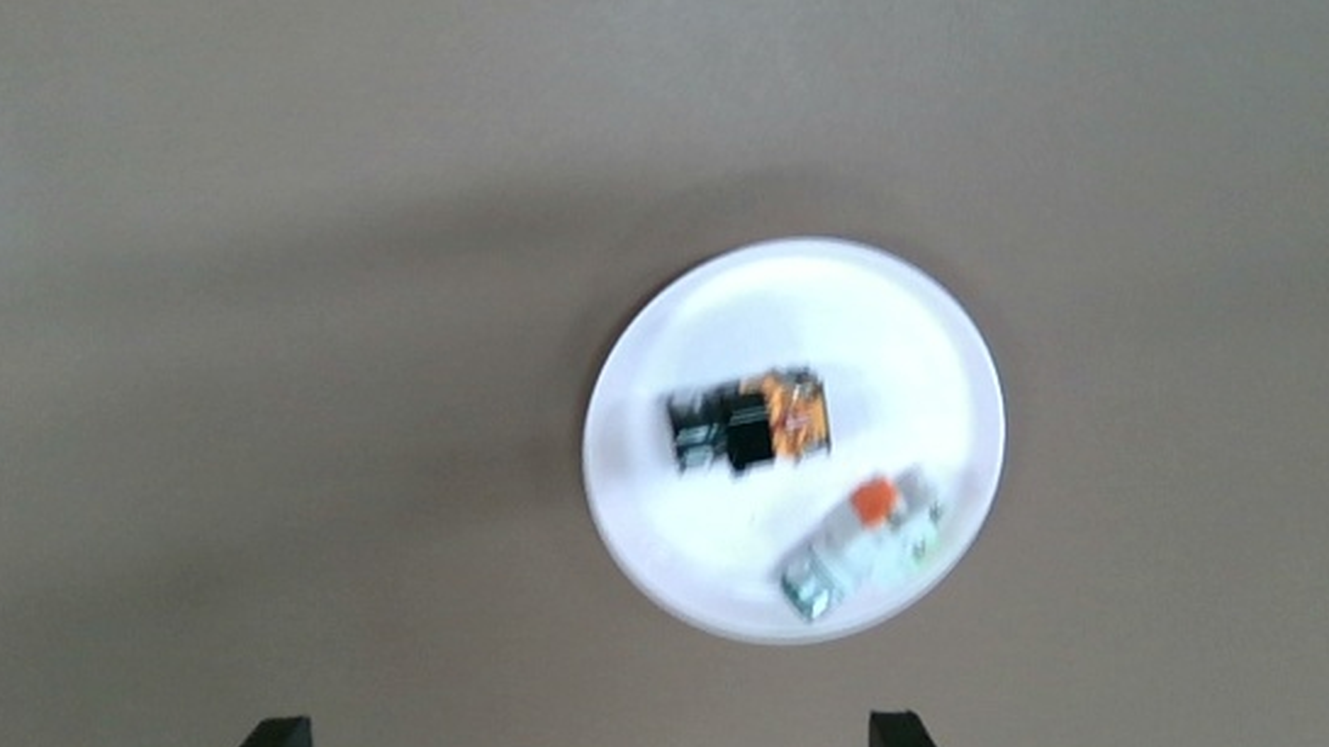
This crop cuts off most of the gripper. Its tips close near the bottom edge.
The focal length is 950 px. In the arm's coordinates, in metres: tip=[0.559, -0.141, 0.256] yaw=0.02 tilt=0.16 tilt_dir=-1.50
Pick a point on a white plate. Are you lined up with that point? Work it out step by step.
White plate: pixel (838, 310)
Going straight down, the gripper lands at: (616, 370)
Gap right in the image ≈ 0.097 m
Gap up in the image ≈ 0.024 m
Image right, in the arm's axes = (cos(yaw), sin(yaw)) = (cos(0.02), sin(0.02)) = (1.000, 0.020)
Image up, in the arm's axes = (-sin(yaw), cos(yaw)) = (-0.020, 1.000)
Move = gap right * image right + gap up * image up = 0.097 * (1.000, 0.020) + 0.024 * (-0.020, 1.000) = (0.097, 0.026) m
Target = tip + move = (0.559, -0.141) + (0.097, 0.026) = (0.656, -0.115) m
Distance to move = sqrt(0.097^2 + 0.026^2) = 0.100 m
Lined up (within 0.02 m)? 0.100 >= 0.02, so no
